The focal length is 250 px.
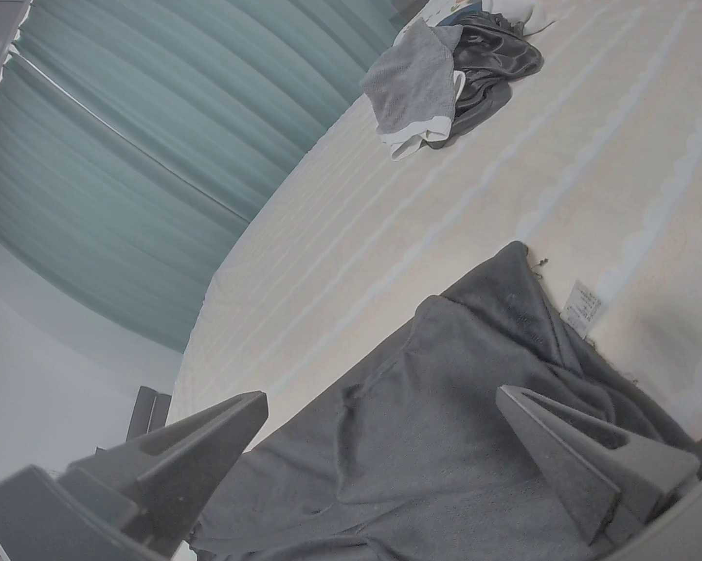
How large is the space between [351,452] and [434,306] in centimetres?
12.7

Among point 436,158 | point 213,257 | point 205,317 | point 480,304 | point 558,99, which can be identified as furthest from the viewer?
point 213,257

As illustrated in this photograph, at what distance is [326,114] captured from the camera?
133.2 cm

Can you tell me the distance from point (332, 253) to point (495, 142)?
268 millimetres

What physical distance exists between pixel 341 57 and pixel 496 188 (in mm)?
1511

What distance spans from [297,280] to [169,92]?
1553mm

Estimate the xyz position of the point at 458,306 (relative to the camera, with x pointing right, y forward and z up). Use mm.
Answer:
(71, 159, -18)

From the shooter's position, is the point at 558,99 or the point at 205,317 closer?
the point at 558,99

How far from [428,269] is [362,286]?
88mm

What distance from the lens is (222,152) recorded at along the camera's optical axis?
1346 mm

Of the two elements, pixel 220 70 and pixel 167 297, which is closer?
pixel 220 70

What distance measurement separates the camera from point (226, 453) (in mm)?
67

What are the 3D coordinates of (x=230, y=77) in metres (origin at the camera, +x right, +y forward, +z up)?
(-0.698, 1.084, 1.109)

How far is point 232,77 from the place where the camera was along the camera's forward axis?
3.567ft

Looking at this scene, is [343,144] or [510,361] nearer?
[510,361]

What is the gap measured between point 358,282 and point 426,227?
10.1 cm

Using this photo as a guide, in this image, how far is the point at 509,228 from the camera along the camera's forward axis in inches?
6.93

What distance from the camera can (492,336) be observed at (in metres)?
0.13

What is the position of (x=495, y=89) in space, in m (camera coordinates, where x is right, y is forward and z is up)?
(0.185, 0.247, 0.252)

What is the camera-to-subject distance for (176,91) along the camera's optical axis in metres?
1.05

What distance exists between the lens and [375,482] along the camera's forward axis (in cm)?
14.4

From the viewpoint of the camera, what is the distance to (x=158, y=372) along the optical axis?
1.96 m

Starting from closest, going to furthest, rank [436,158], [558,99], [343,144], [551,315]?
1. [551,315]
2. [558,99]
3. [436,158]
4. [343,144]
